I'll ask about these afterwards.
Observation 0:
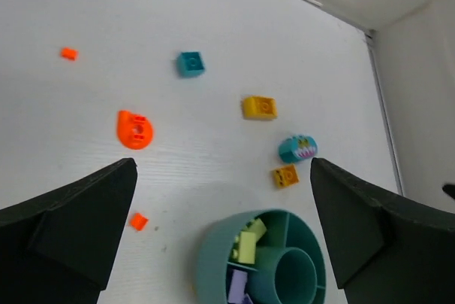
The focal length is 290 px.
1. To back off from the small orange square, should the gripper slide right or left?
right
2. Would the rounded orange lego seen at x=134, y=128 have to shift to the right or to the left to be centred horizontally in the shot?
right
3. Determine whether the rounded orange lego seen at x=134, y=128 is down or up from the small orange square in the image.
up
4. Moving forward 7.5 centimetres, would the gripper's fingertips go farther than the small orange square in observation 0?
yes
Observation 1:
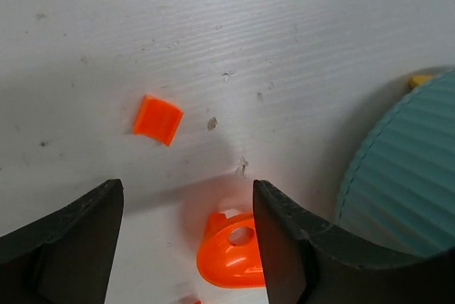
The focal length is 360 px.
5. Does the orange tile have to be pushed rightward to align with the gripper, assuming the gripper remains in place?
yes
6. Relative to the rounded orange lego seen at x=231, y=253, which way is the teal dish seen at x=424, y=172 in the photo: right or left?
right
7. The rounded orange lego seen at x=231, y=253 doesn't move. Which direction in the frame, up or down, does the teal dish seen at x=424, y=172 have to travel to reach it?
down
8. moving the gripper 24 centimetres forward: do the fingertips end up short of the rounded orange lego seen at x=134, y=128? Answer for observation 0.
no
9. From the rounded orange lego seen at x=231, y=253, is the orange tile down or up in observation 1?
up
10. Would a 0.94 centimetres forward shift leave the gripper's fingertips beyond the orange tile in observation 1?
no
